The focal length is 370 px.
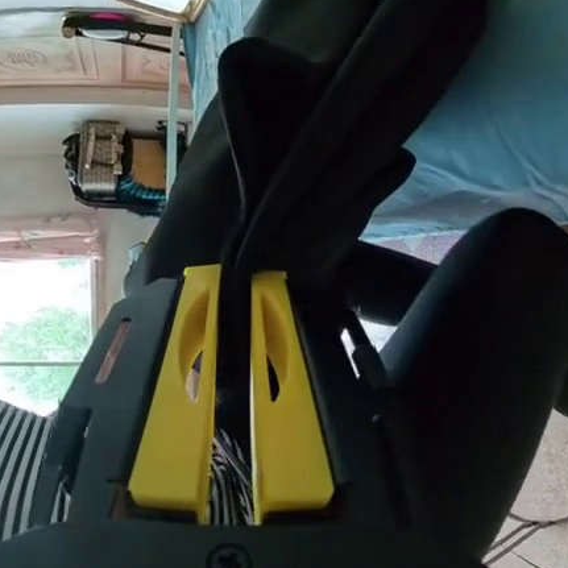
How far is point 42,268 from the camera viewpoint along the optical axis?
337.4cm

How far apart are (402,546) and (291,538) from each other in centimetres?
1.8

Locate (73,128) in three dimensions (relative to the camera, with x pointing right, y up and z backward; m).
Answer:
(-1.796, 1.362, -2.675)

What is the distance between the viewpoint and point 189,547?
0.05 metres

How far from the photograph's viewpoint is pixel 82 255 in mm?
3320

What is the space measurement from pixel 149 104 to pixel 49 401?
3.39 metres

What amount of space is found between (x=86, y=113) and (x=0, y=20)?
1.29m

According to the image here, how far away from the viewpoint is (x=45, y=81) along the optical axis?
1996 millimetres

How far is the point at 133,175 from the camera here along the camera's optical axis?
9.268 feet

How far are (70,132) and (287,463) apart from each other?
11.652 ft

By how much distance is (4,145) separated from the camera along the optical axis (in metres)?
2.74

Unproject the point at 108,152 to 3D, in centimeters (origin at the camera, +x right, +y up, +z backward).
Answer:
(-138.2, 106.4, -261.0)

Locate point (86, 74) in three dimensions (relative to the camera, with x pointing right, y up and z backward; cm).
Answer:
(-130.9, 144.3, -202.9)

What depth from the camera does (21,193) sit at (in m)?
3.05

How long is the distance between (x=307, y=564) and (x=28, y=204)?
4.08 metres

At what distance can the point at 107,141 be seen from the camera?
260.1cm

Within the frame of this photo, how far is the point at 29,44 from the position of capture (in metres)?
1.48

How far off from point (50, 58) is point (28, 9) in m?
0.58
